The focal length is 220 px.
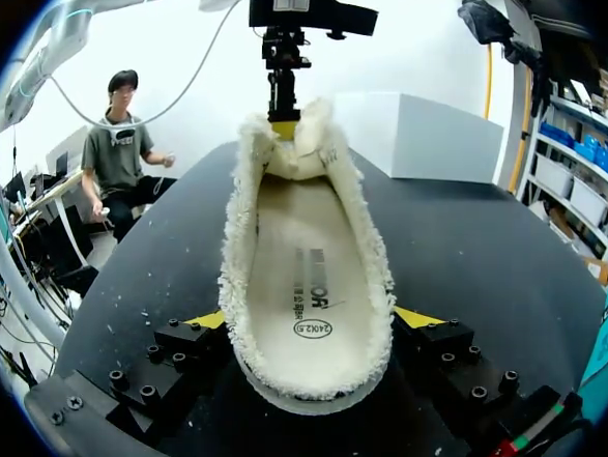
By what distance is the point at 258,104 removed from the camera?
128.4 centimetres

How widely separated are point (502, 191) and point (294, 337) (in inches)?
20.27

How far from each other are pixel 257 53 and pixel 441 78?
4.527 feet

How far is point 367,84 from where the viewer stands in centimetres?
123.2

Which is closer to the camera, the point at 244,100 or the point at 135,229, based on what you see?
the point at 135,229

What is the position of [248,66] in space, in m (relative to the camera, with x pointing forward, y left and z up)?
(1.127, 0.386, 1.069)

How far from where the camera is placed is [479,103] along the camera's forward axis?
115.4cm

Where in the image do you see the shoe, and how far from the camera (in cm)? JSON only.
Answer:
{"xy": [305, 247], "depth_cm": 14.5}

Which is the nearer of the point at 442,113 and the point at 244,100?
the point at 442,113

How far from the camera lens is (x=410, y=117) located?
0.28 meters

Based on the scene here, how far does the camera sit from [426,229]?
0.21 meters

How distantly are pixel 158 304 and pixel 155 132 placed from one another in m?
1.73

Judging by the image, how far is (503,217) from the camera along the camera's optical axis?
0.23 metres

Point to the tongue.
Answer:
(286, 148)

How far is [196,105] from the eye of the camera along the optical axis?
1225 mm

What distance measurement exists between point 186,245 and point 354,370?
0.18 metres

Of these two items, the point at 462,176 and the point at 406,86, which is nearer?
the point at 462,176

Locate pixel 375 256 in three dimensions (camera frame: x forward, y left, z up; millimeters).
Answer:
(94, -32, -12)

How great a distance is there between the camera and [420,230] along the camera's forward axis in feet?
0.67
